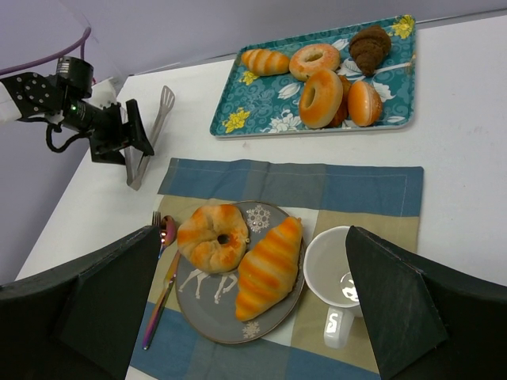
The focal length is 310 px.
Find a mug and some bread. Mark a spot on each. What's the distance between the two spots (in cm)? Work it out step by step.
Mug: pixel (326, 271), depth ≈ 34.5 cm
Bread: pixel (268, 268), depth ≈ 39.2 cm
Gap in the image plane ≈ 6.3 cm
Depth gap = 39.2 - 34.5 = 4.7 cm
Distance = sqrt(gap in the image plane^2 + depth gap^2) = sqrt(6.3^2 + 4.7^2) = 7.9 cm
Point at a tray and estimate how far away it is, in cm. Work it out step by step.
Position in the image: (256, 106)
Opposite edges: (226, 80), (414, 71)
Span in the image = sqrt((414 - 226)^2 + (80 - 71)^2) = 188 px
Real span ≈ 37.6 cm
Depth = focal length * real span / span in the image = 310 * 37.6 / 188 = 62.0 cm
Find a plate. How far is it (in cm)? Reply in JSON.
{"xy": [207, 296], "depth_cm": 46.4}
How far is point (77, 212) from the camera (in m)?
0.71
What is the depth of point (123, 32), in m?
0.81
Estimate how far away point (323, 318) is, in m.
0.39
